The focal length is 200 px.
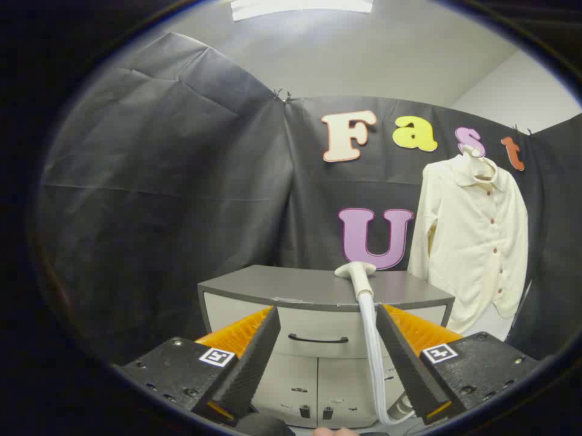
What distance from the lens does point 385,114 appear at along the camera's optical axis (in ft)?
2.72

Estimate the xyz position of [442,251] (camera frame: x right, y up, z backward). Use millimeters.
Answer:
(377, -97, -387)

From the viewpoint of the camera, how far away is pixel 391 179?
773mm

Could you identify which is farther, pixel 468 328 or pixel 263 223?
pixel 263 223

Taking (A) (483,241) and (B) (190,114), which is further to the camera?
(B) (190,114)

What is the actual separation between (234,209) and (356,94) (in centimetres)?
103.9

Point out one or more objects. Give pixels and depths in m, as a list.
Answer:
- grey cabinet (304, 286): 0.424 m
- hanging cream shirt (476, 243): 0.359 m

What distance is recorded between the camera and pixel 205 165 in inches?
22.20

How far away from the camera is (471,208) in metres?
0.39

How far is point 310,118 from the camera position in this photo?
922 millimetres

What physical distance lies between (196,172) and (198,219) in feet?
0.52

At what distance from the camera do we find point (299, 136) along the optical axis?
92.5 cm

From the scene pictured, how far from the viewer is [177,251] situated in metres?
0.49

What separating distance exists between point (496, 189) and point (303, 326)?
0.71 metres

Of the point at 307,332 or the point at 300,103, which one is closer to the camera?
the point at 307,332

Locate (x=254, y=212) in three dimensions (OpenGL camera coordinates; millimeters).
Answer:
(-134, 24, -711)

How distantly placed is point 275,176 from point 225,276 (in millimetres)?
495

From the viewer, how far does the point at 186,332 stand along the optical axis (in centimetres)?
45.5
